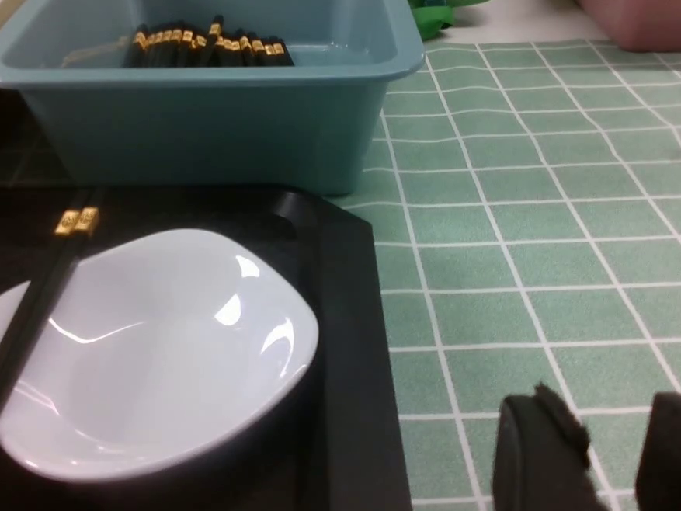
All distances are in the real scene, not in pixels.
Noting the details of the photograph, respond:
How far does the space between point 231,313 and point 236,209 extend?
0.341 feet

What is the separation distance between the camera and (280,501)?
0.097 metres

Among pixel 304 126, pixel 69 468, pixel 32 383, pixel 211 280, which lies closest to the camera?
pixel 69 468

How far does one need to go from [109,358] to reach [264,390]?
80 mm

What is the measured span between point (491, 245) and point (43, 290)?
236 millimetres

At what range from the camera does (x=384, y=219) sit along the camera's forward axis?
0.420m

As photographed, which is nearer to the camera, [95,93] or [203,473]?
[203,473]

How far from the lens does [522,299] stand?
364 mm

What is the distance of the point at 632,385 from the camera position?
318mm

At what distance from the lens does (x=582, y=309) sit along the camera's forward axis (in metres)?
0.358

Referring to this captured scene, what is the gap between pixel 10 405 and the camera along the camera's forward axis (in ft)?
0.874

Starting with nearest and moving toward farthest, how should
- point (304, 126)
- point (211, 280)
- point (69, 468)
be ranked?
point (69, 468) → point (211, 280) → point (304, 126)

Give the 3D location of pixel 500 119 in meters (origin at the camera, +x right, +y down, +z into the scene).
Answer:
(0.119, -0.102, 0.527)

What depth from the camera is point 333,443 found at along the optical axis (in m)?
0.251

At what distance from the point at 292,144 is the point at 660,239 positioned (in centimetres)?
21.8

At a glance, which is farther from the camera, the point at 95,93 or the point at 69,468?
the point at 95,93

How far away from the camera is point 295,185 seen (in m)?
0.431

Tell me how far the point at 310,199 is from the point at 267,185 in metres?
0.043

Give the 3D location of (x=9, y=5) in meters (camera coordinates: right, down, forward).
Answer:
(-0.203, -0.154, 0.434)

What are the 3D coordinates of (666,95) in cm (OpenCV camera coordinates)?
(25.6, -12.6, 55.9)

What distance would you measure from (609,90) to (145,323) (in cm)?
42.1

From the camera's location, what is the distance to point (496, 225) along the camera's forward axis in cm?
41.6

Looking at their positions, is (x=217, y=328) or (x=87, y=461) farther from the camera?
(x=217, y=328)
